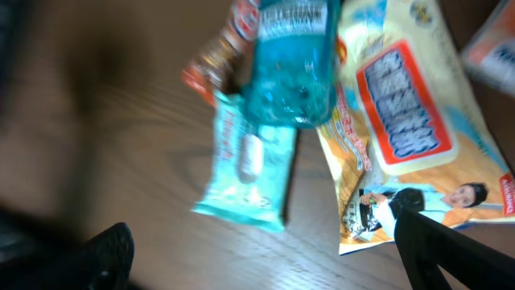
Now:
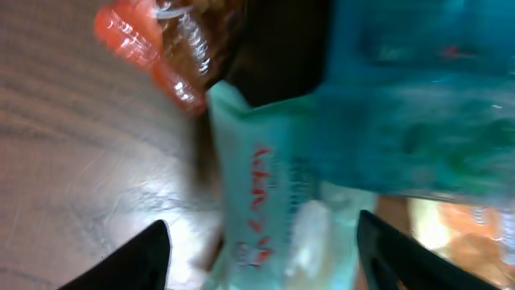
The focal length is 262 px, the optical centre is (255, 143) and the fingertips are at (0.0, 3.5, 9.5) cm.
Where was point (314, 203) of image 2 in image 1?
[253, 136]
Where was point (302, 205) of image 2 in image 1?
[247, 135]
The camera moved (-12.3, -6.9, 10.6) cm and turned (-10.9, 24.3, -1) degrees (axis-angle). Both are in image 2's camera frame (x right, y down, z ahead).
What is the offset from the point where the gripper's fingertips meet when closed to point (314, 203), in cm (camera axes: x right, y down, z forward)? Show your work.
Match in image 1: (253, 136)
Lens distortion: small
Corrected for the turn = (253, 136) rotated by (10.9, -24.3, 1) degrees = (133, 80)
Disparity in x = 133 − 314 = -181 px
Pixels from centre = 133 − 255 = -122 px
Depth = (focal length × move right − pixels from centre × move ahead) / disparity = (262 × (-12.3) − (-122) × 10.6) / (-181) = (-3222.6 − (-1293.2)) / (-181) = -1929.4 / (-181) = 10.7 cm
Right of the camera = (x − centre x) × depth / focal length = (314 − 255) × 10.7 / 262 = 2.4 cm
Down from the camera = (y − centre y) × depth / focal length = (203 − 143) × 10.7 / 262 = 2.5 cm
Offset = (right, down, depth) − fingertips = (2.4, 2.5, 10.7) − (0.0, 3.5, 9.5) = (2.4, -1.0, 1.2) cm
Is that point where the fingertips would close? no
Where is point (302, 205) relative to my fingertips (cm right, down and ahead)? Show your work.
Match in image 1: (247, 135)
Lens distortion: small
Corrected for the turn = (247, 135) rotated by (10.9, -24.3, 1) degrees = (125, 78)
Disparity in x = 125 − 302 = -177 px
Pixels from centre = 125 − 255 = -130 px
Depth = (focal length × move right − pixels from centre × move ahead) / disparity = (262 × (-12.3) − (-130) × 10.6) / (-177) = (-3222.6 − (-1378)) / (-177) = -1844.6 / (-177) = 10.4 cm
Right of the camera = (x − centre x) × depth / focal length = (302 − 255) × 10.4 / 262 = 1.9 cm
Down from the camera = (y − centre y) × depth / focal length = (205 − 143) × 10.4 / 262 = 2.5 cm
Offset = (right, down, depth) − fingertips = (1.9, 2.5, 10.4) − (0.0, 3.5, 9.5) = (1.9, -1.0, 0.9) cm
Is that point where the fingertips would close? maybe
